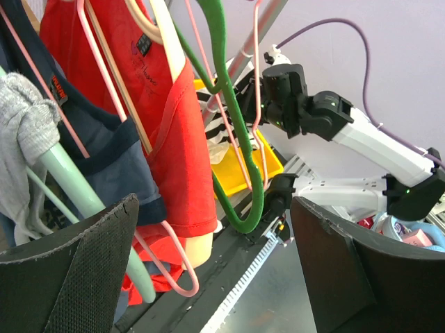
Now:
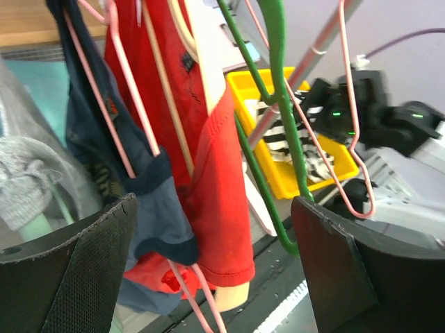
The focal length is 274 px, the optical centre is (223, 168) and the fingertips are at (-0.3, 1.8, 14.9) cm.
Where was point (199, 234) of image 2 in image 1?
[165, 195]
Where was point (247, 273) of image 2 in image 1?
[212, 224]
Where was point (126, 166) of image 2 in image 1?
[81, 148]
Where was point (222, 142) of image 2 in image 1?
[186, 105]
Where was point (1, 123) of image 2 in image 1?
out of view
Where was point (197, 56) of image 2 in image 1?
[158, 36]
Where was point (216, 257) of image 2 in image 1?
[185, 210]
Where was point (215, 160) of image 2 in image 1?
[181, 120]
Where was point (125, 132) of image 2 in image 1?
[75, 117]
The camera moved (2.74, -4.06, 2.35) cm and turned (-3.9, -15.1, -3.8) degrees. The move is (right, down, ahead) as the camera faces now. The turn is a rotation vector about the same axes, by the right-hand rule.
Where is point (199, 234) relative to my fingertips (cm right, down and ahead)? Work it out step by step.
In image 1: (165, 195)
Lens distortion: small
Without the rotation = (165, 195) rotated by (3.9, 15.1, 3.8) degrees = (237, 174)
Disparity in y = 174 − 234 = -60 px
Pixels from centre = 174 − 168 = 6 px
Depth = (focal length × move down − pixels from centre × move ahead) ÷ disparity = (274 × (-4.06) − 6 × 2.35) ÷ (-60) = (-1112.44 − 14.1) ÷ (-60) = -1126.54 ÷ (-60) = 18.8 cm
Right of the camera = (x − centre x) × depth ÷ focal length = (199 − 223) × 18.8 ÷ 274 = -1.6 cm
Down from the camera = (y − centre y) × depth ÷ focal length = (234 − 168) × 18.8 ÷ 274 = 4.5 cm
Offset = (right, down, depth) − fingertips = (-1.6, 4.5, 18.8) − (-0.3, 1.8, 14.9) = (-1.3, 2.7, 3.9) cm
Is that point where the fingertips would close? no
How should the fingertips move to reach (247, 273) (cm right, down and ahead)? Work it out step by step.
In image 1: (212, 224)
Lens distortion: small
Without the rotation = (212, 224) rotated by (3.9, 15.1, 3.8) degrees = (282, 207)
Disparity in y = 207 − 273 = -66 px
Pixels from centre = 207 − 168 = 39 px
Depth = (focal length × move down − pixels from centre × move ahead) ÷ disparity = (274 × (-4.06) − 39 × 2.35) ÷ (-66) = (-1112.44 − 91.65) ÷ (-66) = -1204.09 ÷ (-66) = 18.2 cm
Right of the camera ≈ 1.7 cm
Down from the camera ≈ 7.1 cm
Offset = (right, down, depth) − fingertips = (1.7, 7.1, 18.2) − (-0.3, 1.8, 14.9) = (2.0, 5.3, 3.3) cm
Is that point where the fingertips would close? no
